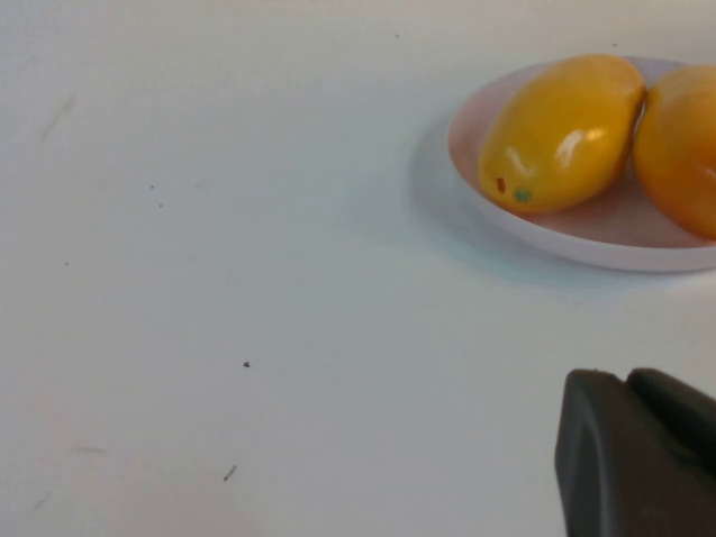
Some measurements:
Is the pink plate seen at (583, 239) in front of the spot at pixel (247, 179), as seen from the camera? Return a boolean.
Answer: True
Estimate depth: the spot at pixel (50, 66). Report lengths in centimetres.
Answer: 54.9 centimetres.
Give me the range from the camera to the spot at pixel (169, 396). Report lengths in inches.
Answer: 11.1 inches.
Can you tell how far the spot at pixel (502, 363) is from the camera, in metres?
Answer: 0.276 metres.
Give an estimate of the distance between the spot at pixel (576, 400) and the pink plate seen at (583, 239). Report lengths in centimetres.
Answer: 20.3 centimetres.
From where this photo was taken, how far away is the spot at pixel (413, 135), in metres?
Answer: 0.413 metres.
